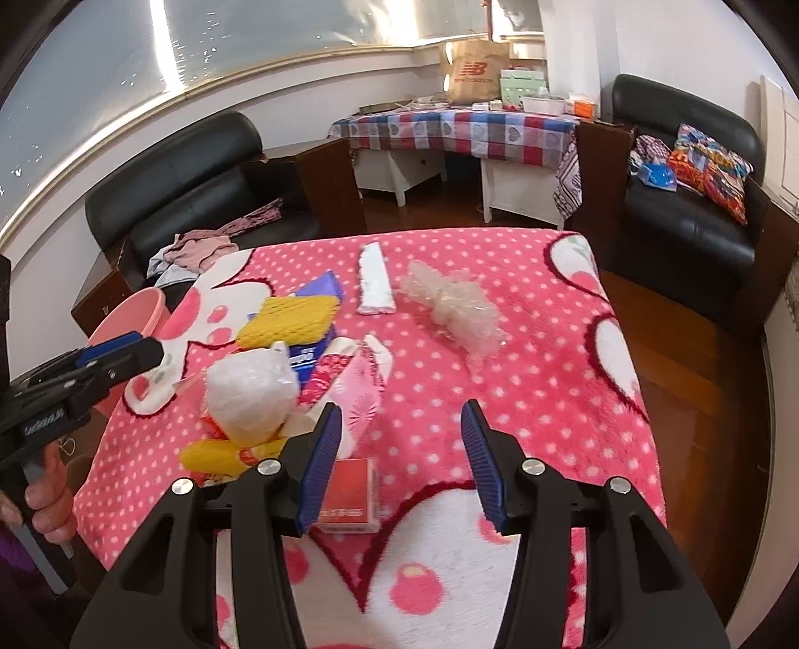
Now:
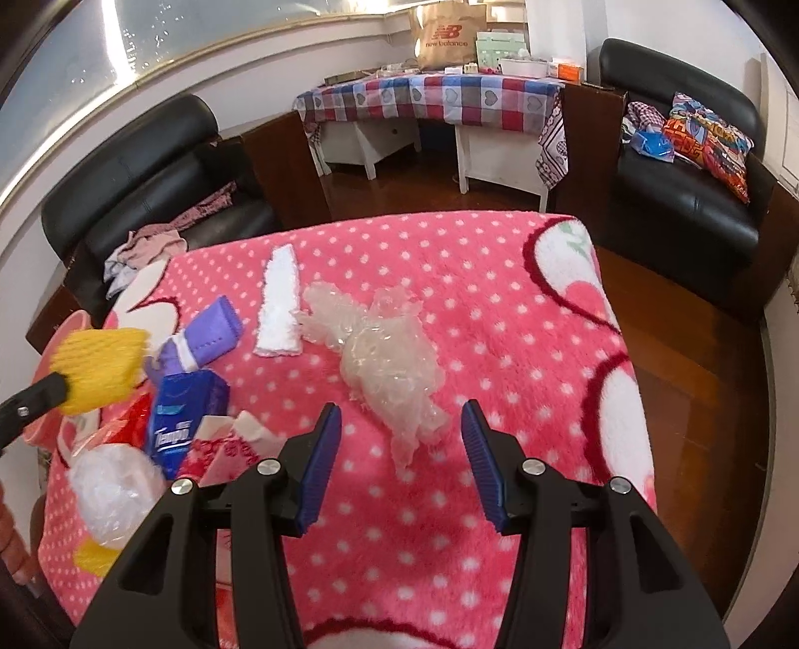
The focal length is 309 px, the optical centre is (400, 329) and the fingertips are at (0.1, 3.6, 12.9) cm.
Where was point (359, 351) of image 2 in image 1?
[449, 298]
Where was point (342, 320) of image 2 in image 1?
[435, 283]
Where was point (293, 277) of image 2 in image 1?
[383, 264]
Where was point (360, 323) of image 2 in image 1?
[447, 284]
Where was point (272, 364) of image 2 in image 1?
[371, 319]
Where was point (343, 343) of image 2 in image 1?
[435, 297]
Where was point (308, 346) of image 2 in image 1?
[401, 306]
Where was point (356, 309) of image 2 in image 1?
[443, 278]
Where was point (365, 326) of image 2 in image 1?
[451, 286]
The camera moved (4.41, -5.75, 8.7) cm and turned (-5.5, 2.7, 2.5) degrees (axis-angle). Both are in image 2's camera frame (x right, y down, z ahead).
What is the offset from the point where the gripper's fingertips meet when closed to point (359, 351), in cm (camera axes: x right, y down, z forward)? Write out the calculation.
Same point in image 1: (449, 298)
Lens distortion: small
Without the rotation = (449, 298) rotated by (5.5, -2.7, -2.5) degrees = (433, 266)
Shift in y = 266 - 351 = -85 px
Pixels from centre = 266 - 329 = -63 px
Depth = (focal length × move down - pixels from centre × move ahead) / shift = (309 × (-5.75) - (-63) × 8.7) / (-85) = (-1776.75 - (-548.1)) / (-85) = -1228.65 / (-85) = 14.5 cm
Right of the camera = (x - centre x) × depth / focal length = (359 - 400) × 14.5 / 309 = -1.9 cm
Down from the camera = (y - centre y) × depth / focal length = (351 - 329) × 14.5 / 309 = 1.0 cm
From the fingertips = (right, down, depth) - fingertips = (-1.9, 1.0, 14.5) - (0.1, 3.6, 12.9) = (-2.0, -2.6, 1.6) cm
Would the fingertips close on that exact spot? no
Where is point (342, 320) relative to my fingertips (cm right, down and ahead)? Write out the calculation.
Same point in image 1: (435, 283)
Lens distortion: small
Without the rotation = (435, 283) rotated by (5.5, -2.7, -2.5) degrees = (418, 251)
Shift in x = 418 - 342 = 76 px
Pixels from centre = 418 - 400 = 18 px
Depth = (focal length × move right - pixels from centre × move ahead) / shift = (309 × 4.41 - 18 × 8.7) / 76 = (1362.69 - 156.6) / 76 = 1206.09 / 76 = 15.9 cm
Right of the camera = (x - centre x) × depth / focal length = (342 - 400) × 15.9 / 309 = -3.0 cm
Down from the camera = (y - centre y) × depth / focal length = (320 - 329) × 15.9 / 309 = -0.5 cm
From the fingertips = (right, down, depth) - fingertips = (-3.0, -0.5, 15.9) - (0.1, 3.6, 12.9) = (-3.1, -4.1, 3.0) cm
Would the fingertips close on that exact spot? no
